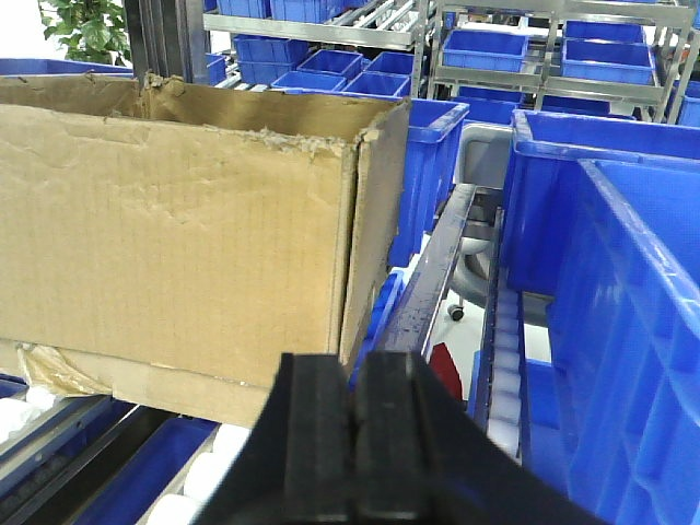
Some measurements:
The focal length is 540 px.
The estimated depth of the spot at (338,421) from the camera is 9.0 cm.
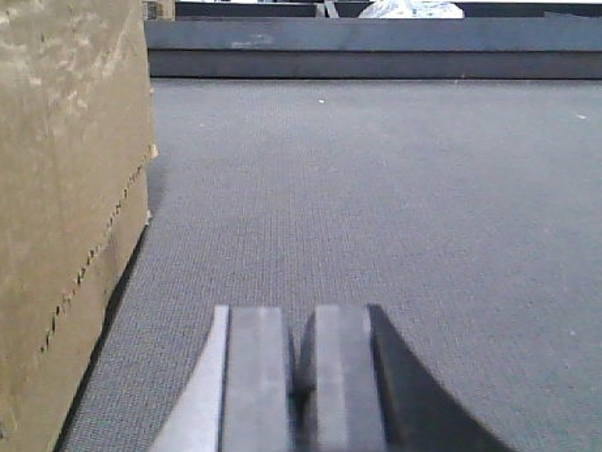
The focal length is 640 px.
The estimated depth of the spot at (75,444) from the camera is 30.4 cm.
